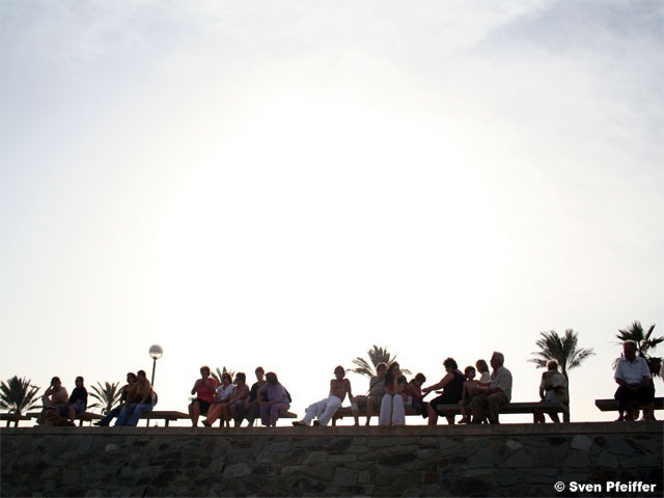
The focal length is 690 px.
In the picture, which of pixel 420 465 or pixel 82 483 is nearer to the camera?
pixel 420 465

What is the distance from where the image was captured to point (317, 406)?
37.5 ft

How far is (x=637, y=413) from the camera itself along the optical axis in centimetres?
1009

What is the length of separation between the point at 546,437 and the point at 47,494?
8579mm

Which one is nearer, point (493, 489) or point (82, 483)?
point (493, 489)

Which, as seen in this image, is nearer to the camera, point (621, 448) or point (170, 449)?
point (621, 448)

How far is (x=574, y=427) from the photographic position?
9.33 m

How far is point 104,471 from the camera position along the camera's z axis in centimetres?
1193

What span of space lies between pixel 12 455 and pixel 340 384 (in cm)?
662

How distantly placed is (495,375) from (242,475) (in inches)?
166

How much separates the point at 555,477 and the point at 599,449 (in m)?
0.68

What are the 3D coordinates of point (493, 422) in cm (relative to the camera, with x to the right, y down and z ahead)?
(237, 255, 1013)

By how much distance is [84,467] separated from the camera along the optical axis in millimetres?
12180

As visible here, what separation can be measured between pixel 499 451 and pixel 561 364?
92.1 ft

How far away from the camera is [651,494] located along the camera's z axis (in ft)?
27.9

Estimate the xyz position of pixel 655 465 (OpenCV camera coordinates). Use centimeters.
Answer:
(408, 273, 871)

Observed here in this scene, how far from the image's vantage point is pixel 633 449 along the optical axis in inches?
351

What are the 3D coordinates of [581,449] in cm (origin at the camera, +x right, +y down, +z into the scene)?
(331, 266, 915)

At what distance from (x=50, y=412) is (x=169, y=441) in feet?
11.1

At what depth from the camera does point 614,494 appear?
8.64 meters

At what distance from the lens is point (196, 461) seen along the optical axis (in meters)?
11.3
